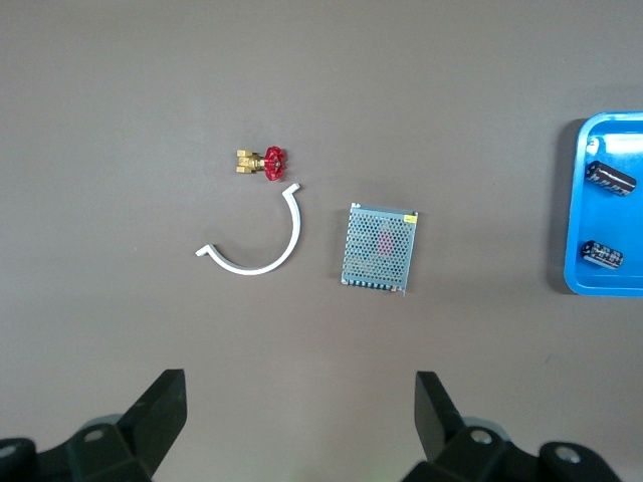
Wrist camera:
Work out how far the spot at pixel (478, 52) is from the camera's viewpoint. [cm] approximately 56.8 centimeters
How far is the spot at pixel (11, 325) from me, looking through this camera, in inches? approximately 27.4 inches
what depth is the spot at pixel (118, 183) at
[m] approximately 0.642 meters
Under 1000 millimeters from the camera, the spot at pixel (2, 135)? yep
